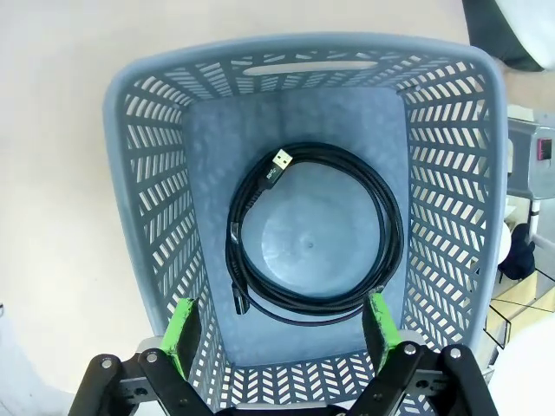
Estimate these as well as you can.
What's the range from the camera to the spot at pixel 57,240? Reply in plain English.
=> About 10.7 in from the camera.
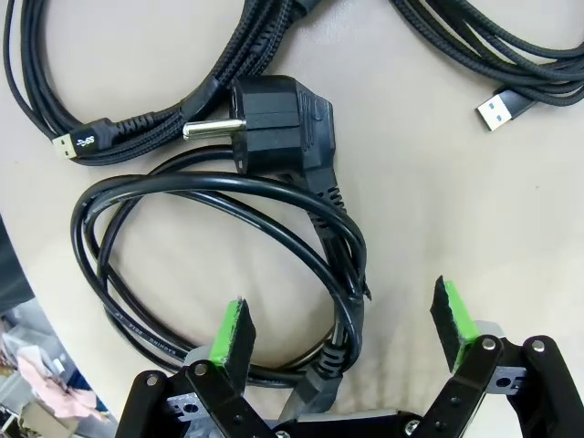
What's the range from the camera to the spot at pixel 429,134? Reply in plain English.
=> About 5.1 in from the camera.
